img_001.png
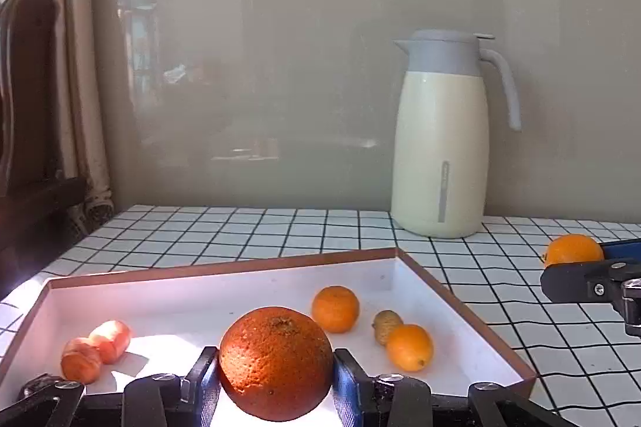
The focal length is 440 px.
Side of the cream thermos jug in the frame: right.
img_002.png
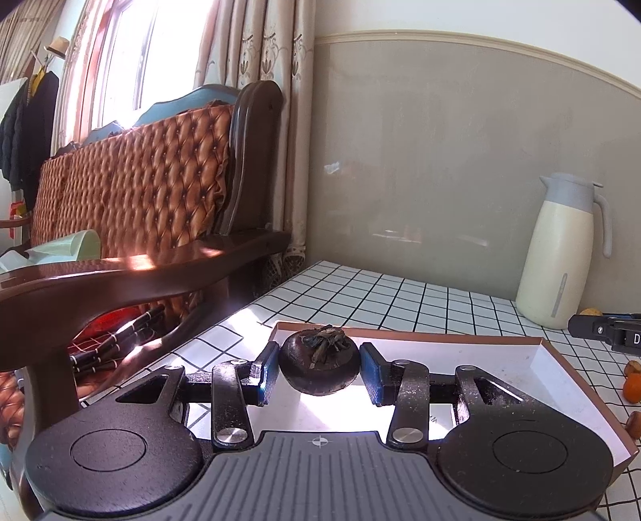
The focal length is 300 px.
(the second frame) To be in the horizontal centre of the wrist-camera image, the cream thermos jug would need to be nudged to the left.
